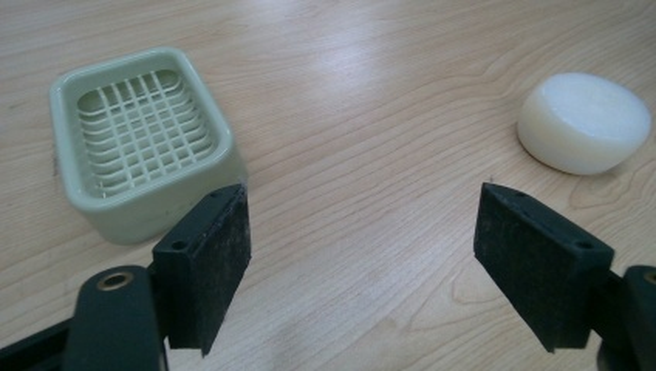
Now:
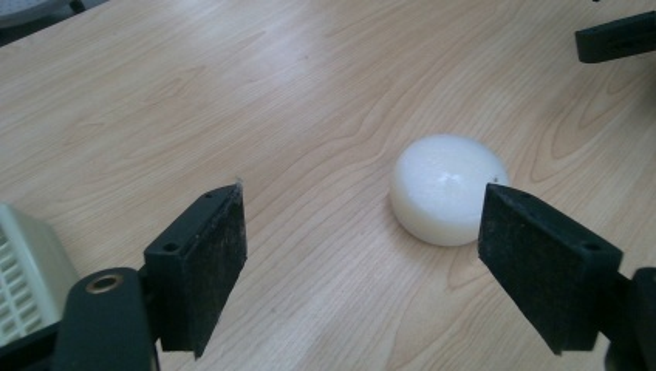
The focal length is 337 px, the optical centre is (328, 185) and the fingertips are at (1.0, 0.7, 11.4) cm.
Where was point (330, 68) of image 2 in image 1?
[457, 23]
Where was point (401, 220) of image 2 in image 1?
[526, 145]
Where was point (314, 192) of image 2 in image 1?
[441, 110]
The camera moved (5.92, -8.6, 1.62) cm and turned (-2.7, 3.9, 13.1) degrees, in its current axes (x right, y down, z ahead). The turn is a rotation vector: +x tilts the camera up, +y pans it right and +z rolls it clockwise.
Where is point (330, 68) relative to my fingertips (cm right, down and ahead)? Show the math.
Same point in image 1: (457, 23)
Lens distortion: small
Without the rotation = (457, 23) rotated by (2.7, -3.9, -13.1) degrees = (393, -16)
Shift in y = -16 − 68 = -84 px
Pixels from centre = -16 − 185 = -201 px
Depth = (focal length × move down − pixels from centre × move ahead) / shift = (337 × (-8.6) − (-201) × 1.62) / (-84) = (-2898.2 − (-325.62)) / (-84) = -2572.58 / (-84) = 30.6 cm
Right of the camera = (x − centre x) × depth / focal length = (330 − 328) × 30.6 / 337 = 0.2 cm
Down from the camera = (y − centre y) × depth / focal length = (68 − 185) × 30.6 / 337 = -10.6 cm
From the fingertips = (right, down, depth) − fingertips = (0.2, -10.6, 30.6) − (1.0, 0.7, 11.4) = (-0.8, -11.3, 19.2) cm
If I closed now, would that point be between the fingertips? no
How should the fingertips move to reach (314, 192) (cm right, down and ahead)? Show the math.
Same point in image 1: (441, 110)
Lens distortion: small
Without the rotation = (441, 110) rotated by (2.7, -3.9, -13.1) degrees = (396, 74)
Shift in y = 74 − 192 = -118 px
Pixels from centre = 74 − 185 = -111 px
Depth = (focal length × move down − pixels from centre × move ahead) / shift = (337 × (-8.6) − (-111) × 1.62) / (-118) = (-2898.2 − (-179.82)) / (-118) = -2718.38 / (-118) = 23.0 cm
Right of the camera = (x − centre x) × depth / focal length = (314 − 328) × 23.0 / 337 = -1.0 cm
Down from the camera = (y − centre y) × depth / focal length = (192 − 185) × 23.0 / 337 = 0.5 cm
From the fingertips = (right, down, depth) − fingertips = (-1.0, 0.5, 23.0) − (1.0, 0.7, 11.4) = (-2.0, -0.2, 11.6) cm
If I closed now, would that point be between the fingertips? no
